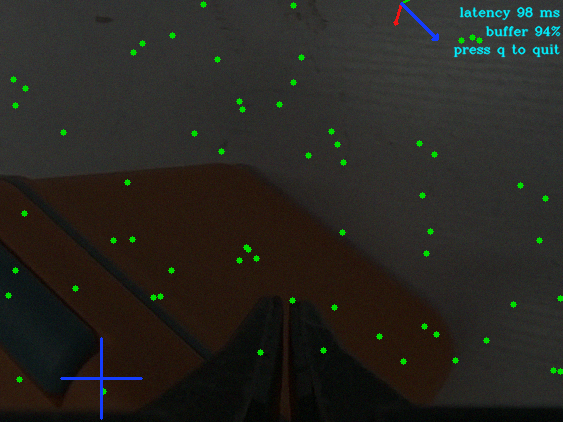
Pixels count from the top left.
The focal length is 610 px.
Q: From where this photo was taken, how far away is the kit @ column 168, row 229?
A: Somewhere near 0.211 m.
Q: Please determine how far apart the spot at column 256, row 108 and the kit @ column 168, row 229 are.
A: About 0.098 m.
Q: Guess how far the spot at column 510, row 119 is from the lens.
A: 0.230 m from the camera.
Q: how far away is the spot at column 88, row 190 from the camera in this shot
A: Estimated at 0.207 m.
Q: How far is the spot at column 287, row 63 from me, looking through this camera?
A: It's 0.276 m away.
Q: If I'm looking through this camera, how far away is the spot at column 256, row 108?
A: Somewhere near 0.288 m.
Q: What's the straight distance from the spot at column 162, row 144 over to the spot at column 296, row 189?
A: That's roughly 0.082 m.
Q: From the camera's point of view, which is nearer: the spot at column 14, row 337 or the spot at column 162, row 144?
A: The spot at column 14, row 337 is in front.
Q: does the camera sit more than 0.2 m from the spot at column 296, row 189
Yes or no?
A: yes
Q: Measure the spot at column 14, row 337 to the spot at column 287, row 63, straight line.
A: approx 0.173 m
